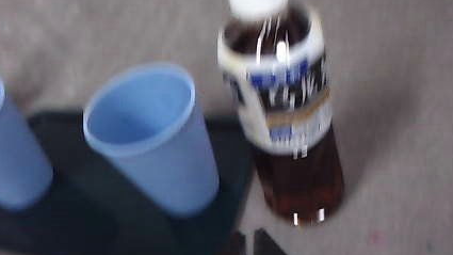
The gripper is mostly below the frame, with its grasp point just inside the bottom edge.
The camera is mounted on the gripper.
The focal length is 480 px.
Q: fingertips to the dark tea bottle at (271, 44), forward component along the tool axis only in centimeters? Round it.
A: 15
Q: Based on the wrist camera image, which vertical direction must the end effector shift to point directly at the dark tea bottle?
A: up
Q: Is the dark tea bottle on the gripper's right or left side?
A: right
Q: Determine the axial distance between the fingertips and the label. I need it in centimeters. Round it.
A: 15
Q: Looking at this frame, should the TCP go left to align with the label? Answer yes or no.
A: no
